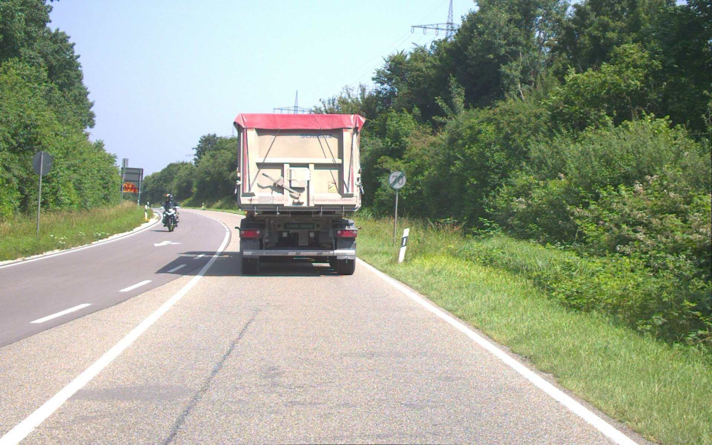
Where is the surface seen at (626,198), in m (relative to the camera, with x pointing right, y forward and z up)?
(6.65, 30.90, 0.48)

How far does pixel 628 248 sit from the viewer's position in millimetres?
26577

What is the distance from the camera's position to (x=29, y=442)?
320 inches

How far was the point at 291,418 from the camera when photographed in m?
9.26

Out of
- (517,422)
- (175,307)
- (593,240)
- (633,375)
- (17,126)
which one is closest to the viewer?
(517,422)

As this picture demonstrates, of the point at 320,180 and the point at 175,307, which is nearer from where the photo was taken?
the point at 175,307

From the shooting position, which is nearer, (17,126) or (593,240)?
(593,240)

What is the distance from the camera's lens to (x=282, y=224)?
85.4ft

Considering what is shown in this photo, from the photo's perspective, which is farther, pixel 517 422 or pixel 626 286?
pixel 626 286

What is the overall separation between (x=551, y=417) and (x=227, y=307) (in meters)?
10.1

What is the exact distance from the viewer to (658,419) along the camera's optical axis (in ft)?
29.6

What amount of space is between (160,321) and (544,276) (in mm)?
7151

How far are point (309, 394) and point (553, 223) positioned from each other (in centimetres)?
2459

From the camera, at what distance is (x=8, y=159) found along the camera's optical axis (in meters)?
50.8

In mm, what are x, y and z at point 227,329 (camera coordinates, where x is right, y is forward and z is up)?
(-1543, 15536, -1351)

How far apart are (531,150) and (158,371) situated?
31.8 metres

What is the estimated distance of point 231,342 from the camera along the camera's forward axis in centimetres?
1415

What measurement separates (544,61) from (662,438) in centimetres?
7152

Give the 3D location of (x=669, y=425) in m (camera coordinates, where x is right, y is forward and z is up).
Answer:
(2.19, 8.81, -1.43)

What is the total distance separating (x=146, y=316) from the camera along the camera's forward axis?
1737 cm

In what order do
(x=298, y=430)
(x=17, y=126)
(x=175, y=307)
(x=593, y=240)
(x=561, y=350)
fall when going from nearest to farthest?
(x=298, y=430) < (x=561, y=350) < (x=175, y=307) < (x=593, y=240) < (x=17, y=126)

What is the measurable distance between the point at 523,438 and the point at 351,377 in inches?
120

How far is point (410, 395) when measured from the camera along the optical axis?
10407mm
